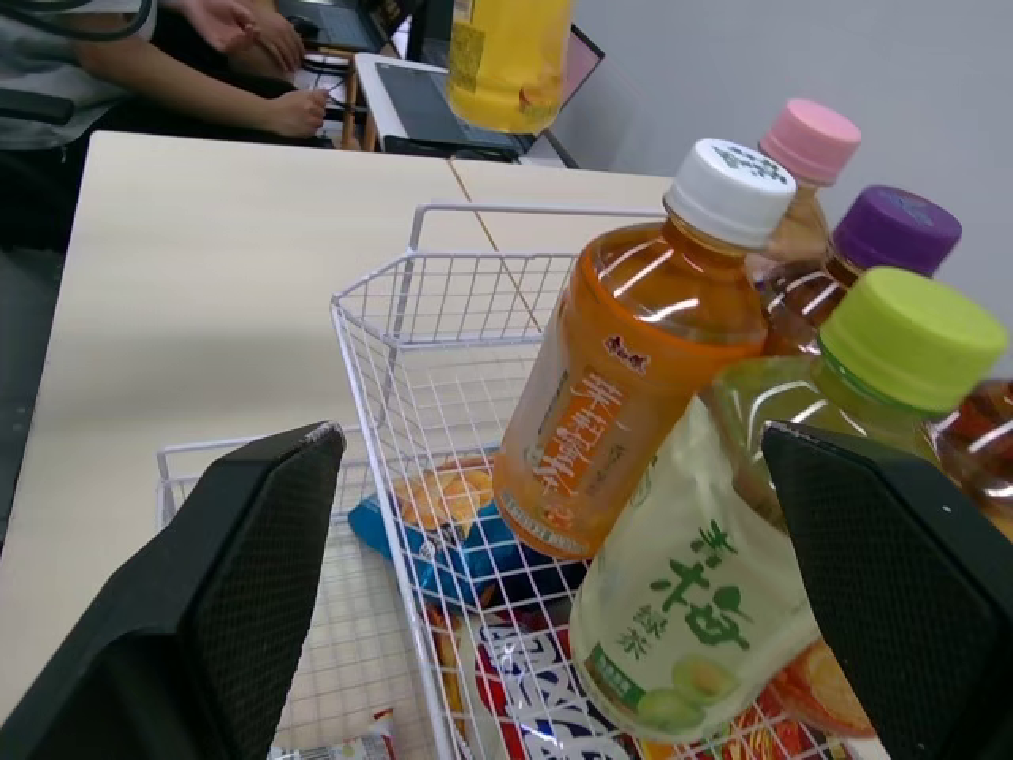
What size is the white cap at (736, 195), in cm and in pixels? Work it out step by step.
Real span ≈ 3.3 cm
Endpoints: (680, 166), (781, 219)
Span in the image = √((781 - 680)² + (219 - 166)²) = 114 px
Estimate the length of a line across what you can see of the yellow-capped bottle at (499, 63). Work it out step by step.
Real span ≈ 6.2 cm
Endpoints: (451, 61), (563, 67)
Span in the image = √((563 - 451)² + (67 - 61)²) = 112 px
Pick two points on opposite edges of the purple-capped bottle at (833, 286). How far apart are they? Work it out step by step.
Real span ≈ 6.9 cm
Endpoints: (765, 346), (931, 202)
Span in the image = √((931 - 765)² + (346 - 202)²) = 220 px
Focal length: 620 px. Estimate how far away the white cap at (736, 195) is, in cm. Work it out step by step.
Distance = focal length × real span / span in the image = 620 × 3.3 / 114 = 17.9 cm
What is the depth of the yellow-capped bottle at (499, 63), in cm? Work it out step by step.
Distance = focal length × real span / span in the image = 620 × 6.2 / 112 = 34.3 cm
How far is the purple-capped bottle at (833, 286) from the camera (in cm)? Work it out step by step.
Distance = focal length × real span / span in the image = 620 × 6.9 / 220 = 19.4 cm
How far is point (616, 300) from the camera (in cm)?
18.9
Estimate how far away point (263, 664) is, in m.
0.070
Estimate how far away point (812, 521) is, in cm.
9.0
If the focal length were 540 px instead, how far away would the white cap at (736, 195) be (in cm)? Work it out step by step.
Distance = focal length × real span / span in the image = 540 × 3.3 / 114 = 15.6 cm
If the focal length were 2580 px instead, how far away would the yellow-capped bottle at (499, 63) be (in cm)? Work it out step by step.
Distance = focal length × real span / span in the image = 2580 × 6.2 / 112 = 142.8 cm
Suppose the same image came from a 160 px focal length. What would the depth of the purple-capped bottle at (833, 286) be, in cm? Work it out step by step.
Distance = focal length × real span / span in the image = 160 × 6.9 / 220 = 5.0 cm
